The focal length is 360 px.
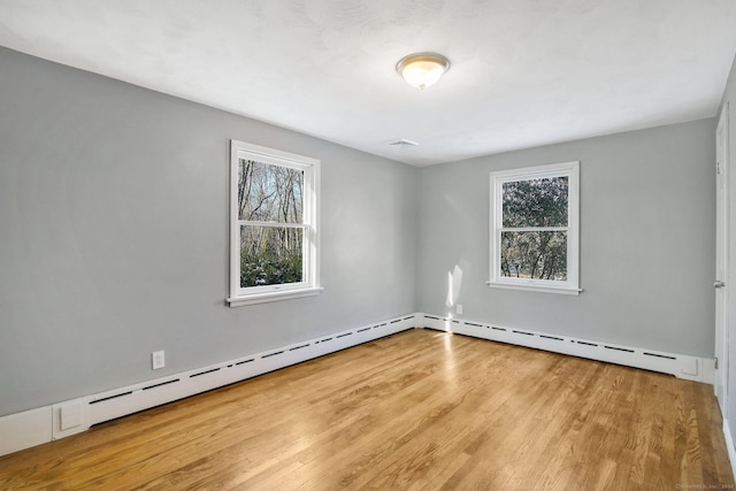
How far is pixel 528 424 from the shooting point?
100 inches

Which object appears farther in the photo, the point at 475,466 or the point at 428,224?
the point at 428,224

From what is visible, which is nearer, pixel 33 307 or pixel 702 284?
pixel 33 307

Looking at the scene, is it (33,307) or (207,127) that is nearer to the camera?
(33,307)

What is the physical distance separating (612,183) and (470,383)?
2.61 m

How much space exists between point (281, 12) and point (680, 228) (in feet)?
13.1

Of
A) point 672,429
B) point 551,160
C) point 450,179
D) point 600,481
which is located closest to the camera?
point 600,481

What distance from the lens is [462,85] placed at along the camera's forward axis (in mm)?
2688

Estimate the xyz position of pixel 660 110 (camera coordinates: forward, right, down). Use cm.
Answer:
(317, 260, -119)

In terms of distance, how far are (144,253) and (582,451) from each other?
3320 millimetres

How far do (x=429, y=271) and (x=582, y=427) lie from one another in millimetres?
3052

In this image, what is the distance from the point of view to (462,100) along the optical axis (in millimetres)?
2975

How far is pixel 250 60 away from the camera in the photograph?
7.67 feet

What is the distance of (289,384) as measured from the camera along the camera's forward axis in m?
3.25

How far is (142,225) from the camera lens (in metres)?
2.73

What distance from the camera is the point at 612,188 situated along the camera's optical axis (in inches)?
151

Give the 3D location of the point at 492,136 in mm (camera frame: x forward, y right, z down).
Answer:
(3934, 1374, -1203)

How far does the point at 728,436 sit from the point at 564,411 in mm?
903

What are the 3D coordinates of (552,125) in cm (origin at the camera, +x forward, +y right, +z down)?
(359, 185, -120)

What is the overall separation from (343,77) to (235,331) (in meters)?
2.37

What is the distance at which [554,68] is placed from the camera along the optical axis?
2424 millimetres

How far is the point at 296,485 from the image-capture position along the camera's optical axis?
6.20 ft

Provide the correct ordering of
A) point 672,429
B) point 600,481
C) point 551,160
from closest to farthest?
1. point 600,481
2. point 672,429
3. point 551,160
